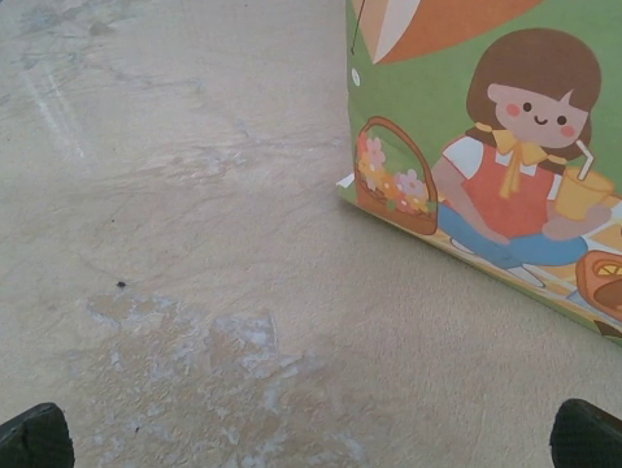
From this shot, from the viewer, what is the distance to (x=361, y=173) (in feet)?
0.59

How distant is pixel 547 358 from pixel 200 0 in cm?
30.9

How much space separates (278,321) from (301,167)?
0.265ft

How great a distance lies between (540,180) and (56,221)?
192 mm

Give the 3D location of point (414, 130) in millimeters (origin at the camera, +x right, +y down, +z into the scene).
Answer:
(29, -29, 145)

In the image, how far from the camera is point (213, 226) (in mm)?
211

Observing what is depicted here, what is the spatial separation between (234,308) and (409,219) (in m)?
0.07

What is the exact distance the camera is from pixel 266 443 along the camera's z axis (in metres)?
0.15

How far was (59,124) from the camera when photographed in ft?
0.87

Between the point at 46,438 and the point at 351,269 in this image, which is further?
the point at 351,269

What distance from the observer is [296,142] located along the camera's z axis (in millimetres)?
243

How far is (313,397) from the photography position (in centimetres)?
16.1

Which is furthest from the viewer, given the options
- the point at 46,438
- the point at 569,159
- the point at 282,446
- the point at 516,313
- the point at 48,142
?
the point at 48,142

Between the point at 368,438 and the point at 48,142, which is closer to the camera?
the point at 368,438

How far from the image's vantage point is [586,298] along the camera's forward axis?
147mm

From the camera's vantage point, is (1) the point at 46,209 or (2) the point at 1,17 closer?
(1) the point at 46,209

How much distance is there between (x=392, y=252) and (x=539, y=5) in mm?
109

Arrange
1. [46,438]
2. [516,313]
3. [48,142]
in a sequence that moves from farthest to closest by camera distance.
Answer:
[48,142] → [516,313] → [46,438]

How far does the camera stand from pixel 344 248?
19.9 cm

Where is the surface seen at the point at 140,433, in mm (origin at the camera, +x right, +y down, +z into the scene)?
(-54, 63, 156)

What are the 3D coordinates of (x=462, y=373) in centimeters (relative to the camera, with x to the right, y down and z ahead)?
(4.9, 4.5, 16.3)

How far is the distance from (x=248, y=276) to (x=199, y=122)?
0.10 meters

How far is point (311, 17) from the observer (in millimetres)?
320
